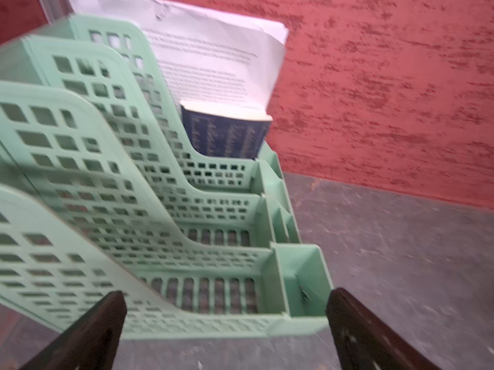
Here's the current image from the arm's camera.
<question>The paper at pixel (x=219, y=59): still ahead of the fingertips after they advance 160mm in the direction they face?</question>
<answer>yes</answer>
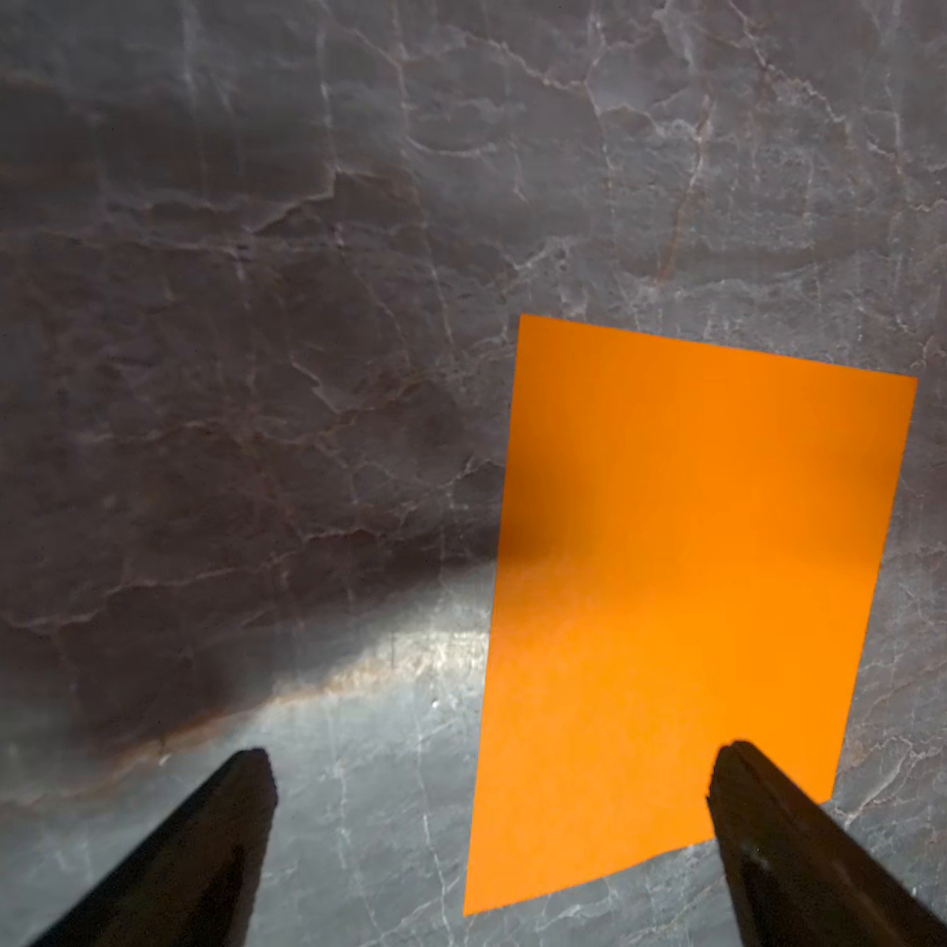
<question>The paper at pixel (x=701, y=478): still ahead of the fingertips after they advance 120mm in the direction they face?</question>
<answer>no</answer>
